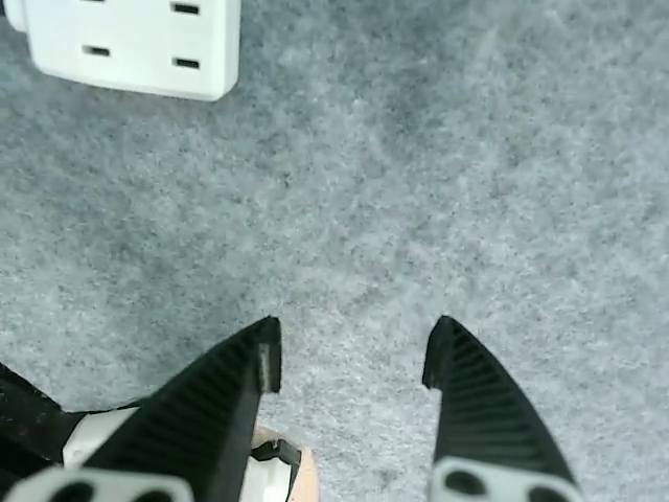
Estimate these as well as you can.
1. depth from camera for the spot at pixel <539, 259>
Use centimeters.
16.5
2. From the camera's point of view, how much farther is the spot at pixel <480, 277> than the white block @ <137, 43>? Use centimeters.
5.4
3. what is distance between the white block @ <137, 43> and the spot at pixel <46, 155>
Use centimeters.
6.3
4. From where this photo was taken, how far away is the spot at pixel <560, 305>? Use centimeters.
17.4
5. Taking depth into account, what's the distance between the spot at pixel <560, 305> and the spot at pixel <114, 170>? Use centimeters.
16.3
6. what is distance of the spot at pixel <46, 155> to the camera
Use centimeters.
15.5
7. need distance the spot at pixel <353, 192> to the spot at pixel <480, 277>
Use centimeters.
5.6
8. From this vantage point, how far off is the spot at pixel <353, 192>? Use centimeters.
15.6
